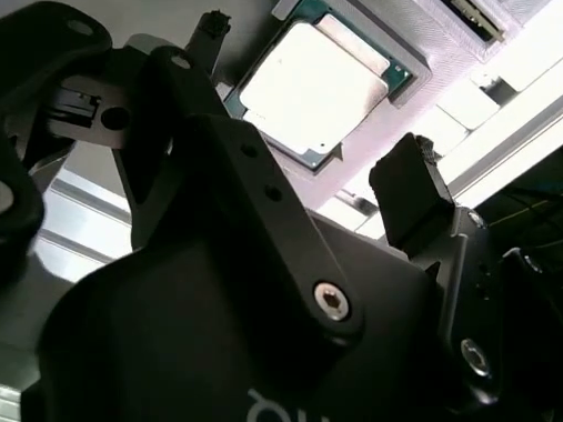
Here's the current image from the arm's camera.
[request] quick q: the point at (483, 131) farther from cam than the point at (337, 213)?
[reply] No.
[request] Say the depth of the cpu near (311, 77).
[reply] About 6.1 in.
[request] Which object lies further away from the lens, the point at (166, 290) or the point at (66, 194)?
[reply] The point at (66, 194).
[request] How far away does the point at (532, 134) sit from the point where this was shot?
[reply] About 7.4 in.
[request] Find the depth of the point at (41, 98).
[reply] About 3.3 in.
